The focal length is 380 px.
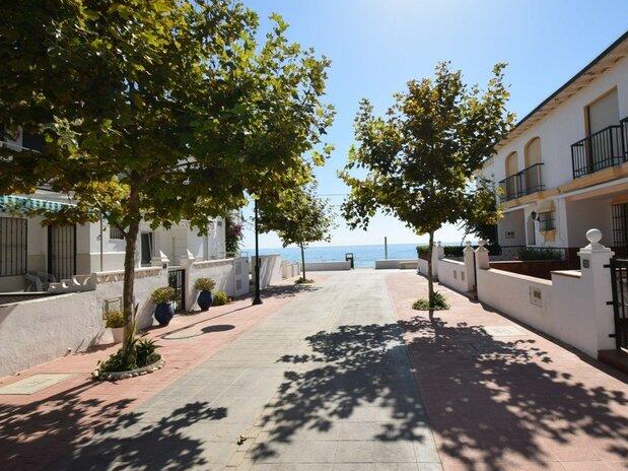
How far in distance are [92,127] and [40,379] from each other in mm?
4736

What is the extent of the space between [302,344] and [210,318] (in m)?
5.02

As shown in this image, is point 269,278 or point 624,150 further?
point 269,278

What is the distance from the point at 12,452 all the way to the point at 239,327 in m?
6.68

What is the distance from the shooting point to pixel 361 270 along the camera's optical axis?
116ft

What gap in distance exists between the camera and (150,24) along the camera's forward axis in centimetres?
552

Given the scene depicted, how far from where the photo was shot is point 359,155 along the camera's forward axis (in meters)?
11.6

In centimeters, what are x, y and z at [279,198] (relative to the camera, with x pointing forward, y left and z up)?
(751, 64, 72)

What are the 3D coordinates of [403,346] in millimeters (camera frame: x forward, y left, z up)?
(7964, -1893, -2330)

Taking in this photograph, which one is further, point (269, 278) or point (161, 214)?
point (269, 278)

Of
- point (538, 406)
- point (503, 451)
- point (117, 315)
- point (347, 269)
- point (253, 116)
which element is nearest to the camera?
point (503, 451)

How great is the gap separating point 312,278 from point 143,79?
2343 centimetres

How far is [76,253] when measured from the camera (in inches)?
562

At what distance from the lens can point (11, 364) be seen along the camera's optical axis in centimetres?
732

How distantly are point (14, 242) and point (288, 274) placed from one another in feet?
63.8

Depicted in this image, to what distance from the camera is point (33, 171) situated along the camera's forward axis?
221 inches

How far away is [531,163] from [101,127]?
19078mm

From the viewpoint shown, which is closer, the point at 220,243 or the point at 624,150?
the point at 624,150

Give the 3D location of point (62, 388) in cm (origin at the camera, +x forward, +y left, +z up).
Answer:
(661, 400, -245)

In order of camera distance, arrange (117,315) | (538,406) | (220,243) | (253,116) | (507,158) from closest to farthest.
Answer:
(538,406) < (253,116) < (117,315) < (507,158) < (220,243)

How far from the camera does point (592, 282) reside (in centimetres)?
617

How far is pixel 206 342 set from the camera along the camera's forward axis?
9.31 metres

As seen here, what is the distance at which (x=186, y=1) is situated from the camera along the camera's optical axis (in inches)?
263
